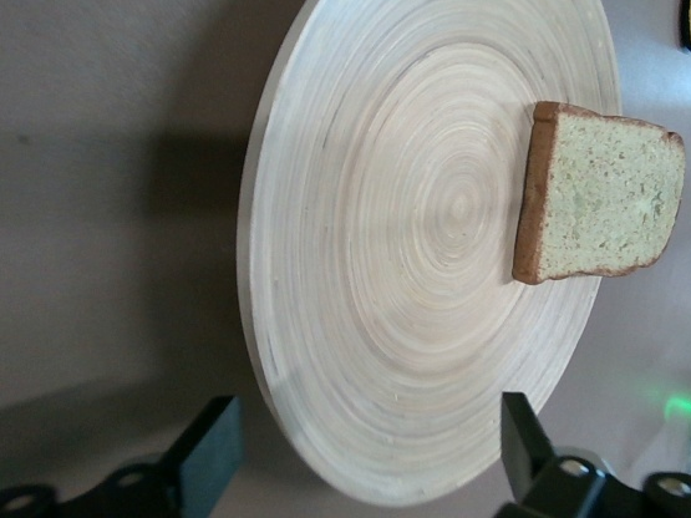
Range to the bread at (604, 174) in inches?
12.6
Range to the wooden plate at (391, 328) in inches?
9.6
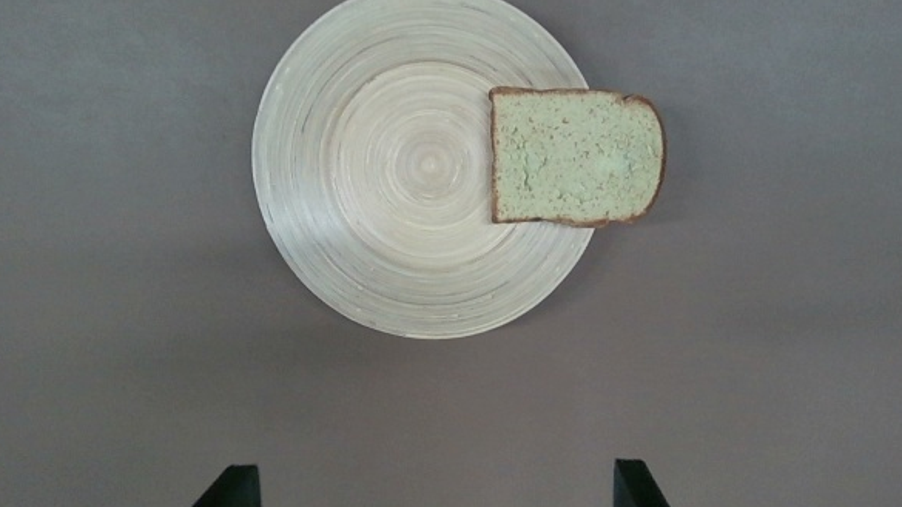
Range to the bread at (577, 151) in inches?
19.0
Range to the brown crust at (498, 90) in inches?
19.6
